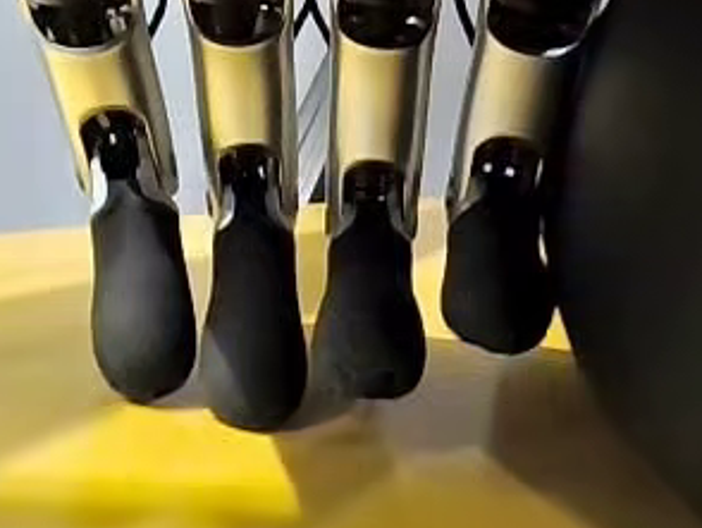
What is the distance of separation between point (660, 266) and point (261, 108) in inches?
2.34

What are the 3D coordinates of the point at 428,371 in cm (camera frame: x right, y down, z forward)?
(1.4, 1.9, 13.2)

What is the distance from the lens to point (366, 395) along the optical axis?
110mm

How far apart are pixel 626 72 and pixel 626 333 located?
2.9 cm

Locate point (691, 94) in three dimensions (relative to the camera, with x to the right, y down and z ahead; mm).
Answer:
(33, -16, 78)

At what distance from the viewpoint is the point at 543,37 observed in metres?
0.101

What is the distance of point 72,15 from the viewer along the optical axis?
100 millimetres

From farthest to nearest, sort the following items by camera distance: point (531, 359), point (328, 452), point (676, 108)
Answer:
1. point (531, 359)
2. point (328, 452)
3. point (676, 108)

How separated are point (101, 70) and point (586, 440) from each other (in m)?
0.088

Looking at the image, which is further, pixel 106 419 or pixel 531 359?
pixel 531 359

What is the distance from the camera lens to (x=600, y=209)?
0.093 meters

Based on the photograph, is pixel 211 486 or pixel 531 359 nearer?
pixel 211 486

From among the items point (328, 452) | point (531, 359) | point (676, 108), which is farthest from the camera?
point (531, 359)

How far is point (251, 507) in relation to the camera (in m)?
0.087

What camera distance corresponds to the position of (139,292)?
10.8cm

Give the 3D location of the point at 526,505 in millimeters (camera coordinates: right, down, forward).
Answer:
(22, 30, 92)

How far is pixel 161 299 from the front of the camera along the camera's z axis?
0.108m

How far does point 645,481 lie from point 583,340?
0.067 ft

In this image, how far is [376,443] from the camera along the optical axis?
10.5 cm

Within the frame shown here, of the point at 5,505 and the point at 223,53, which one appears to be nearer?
the point at 5,505

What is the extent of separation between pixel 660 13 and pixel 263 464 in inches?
2.73

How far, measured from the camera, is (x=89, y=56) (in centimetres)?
10.5
